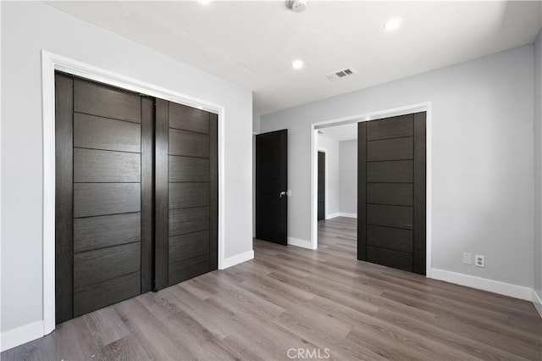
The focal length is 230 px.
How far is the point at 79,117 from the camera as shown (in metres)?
2.03

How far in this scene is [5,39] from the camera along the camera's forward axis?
1651 mm

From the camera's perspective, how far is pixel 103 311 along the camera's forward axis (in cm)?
213

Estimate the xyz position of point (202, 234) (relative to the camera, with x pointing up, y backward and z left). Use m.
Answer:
(-0.69, -2.98, 0.88)

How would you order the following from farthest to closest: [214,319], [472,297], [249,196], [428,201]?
[249,196] > [428,201] > [472,297] > [214,319]

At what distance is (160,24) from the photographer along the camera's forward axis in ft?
6.79

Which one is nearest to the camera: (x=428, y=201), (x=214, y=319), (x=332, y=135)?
(x=214, y=319)

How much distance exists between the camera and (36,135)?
1783mm

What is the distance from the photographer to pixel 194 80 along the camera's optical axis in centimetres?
285

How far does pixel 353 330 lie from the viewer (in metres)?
1.87

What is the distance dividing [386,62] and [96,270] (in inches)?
147

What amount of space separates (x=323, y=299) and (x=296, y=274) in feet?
2.24

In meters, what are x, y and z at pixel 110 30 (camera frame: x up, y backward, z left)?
(1.39, -2.14, 1.48)

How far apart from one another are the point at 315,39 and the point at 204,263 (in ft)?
9.41

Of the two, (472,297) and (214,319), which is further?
(472,297)

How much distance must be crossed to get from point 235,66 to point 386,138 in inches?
89.0

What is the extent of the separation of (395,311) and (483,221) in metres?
1.50

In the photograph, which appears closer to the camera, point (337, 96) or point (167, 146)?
point (167, 146)

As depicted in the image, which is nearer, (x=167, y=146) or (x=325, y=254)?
(x=167, y=146)

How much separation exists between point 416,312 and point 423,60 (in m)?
2.69

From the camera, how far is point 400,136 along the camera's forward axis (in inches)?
124

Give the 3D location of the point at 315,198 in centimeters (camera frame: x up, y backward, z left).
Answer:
(-33, -416, -80)

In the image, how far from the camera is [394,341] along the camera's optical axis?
1.75 m
